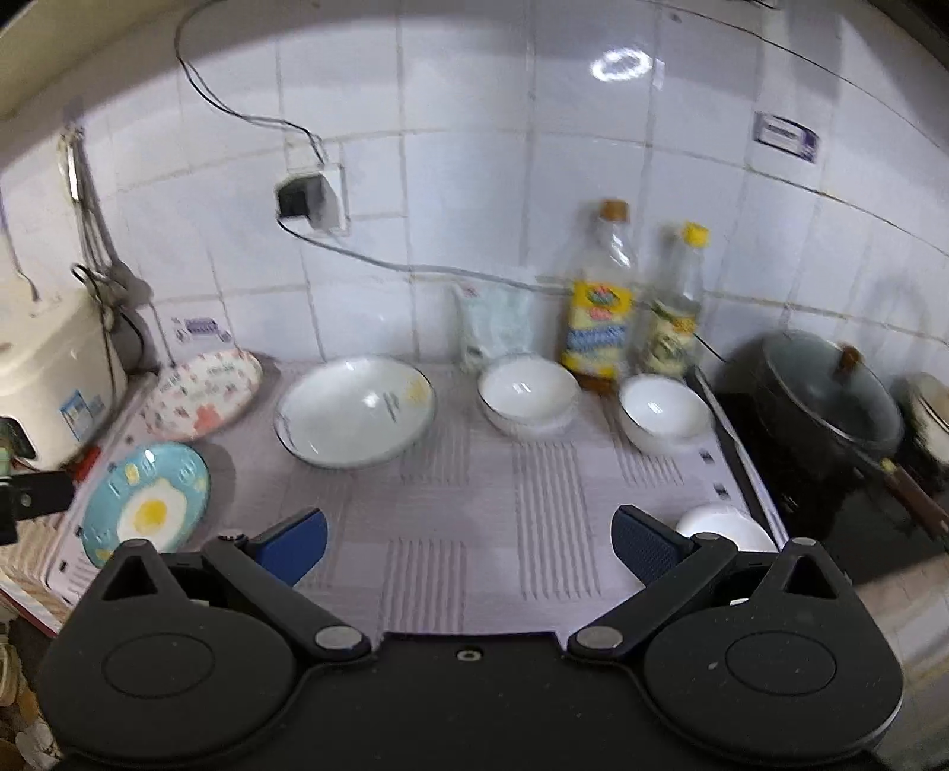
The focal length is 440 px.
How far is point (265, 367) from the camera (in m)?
0.65
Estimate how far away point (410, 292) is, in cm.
59.6
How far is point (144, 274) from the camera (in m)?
0.56
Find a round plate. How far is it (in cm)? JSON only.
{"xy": [354, 413], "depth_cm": 57.0}
